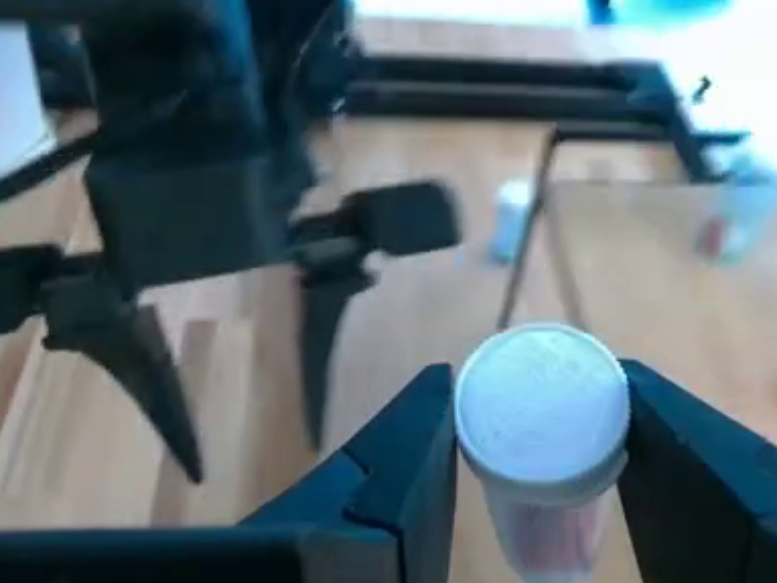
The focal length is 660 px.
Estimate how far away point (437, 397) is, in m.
0.09
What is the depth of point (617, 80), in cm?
66.3
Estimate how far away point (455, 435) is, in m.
0.09
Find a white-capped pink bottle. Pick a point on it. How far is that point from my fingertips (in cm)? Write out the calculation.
Where the fingertips would meet: pixel (539, 389), depth ≈ 10.9 cm
White-capped pink bottle: pixel (542, 443), depth ≈ 9.0 cm
Forward = object depth − fingertip depth = 9.0 − 10.9 = -1.9 cm
Right of the fingertips ≈ -0.1 cm
Down from the fingertips ≈ 0.4 cm
Total distance = √(forward² + right² + down²) = √((-1.9)² + (-0.1)² + 0.4²) = 1.9 cm
